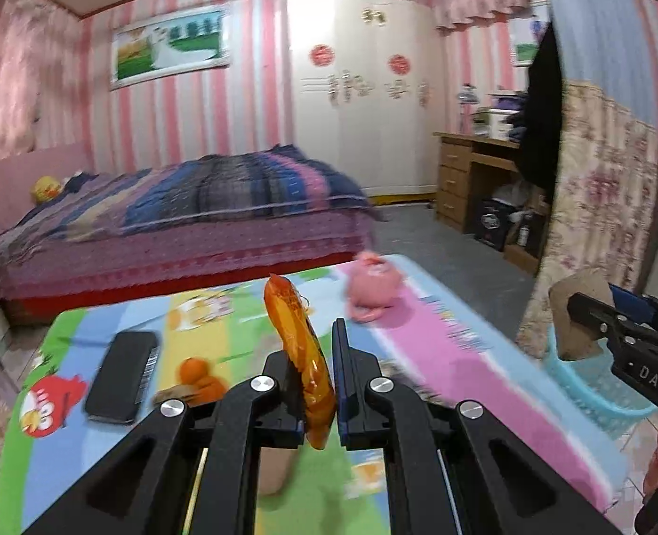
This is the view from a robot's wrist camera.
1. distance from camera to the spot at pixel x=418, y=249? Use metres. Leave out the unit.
1.802
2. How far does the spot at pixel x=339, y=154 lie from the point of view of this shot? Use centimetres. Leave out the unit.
241.4
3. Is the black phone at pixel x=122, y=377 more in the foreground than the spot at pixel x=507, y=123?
yep
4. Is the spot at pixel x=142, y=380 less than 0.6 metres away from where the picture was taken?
yep
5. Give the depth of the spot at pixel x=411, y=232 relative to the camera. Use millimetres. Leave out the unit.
2063
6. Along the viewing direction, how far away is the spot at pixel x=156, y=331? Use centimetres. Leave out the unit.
36.8
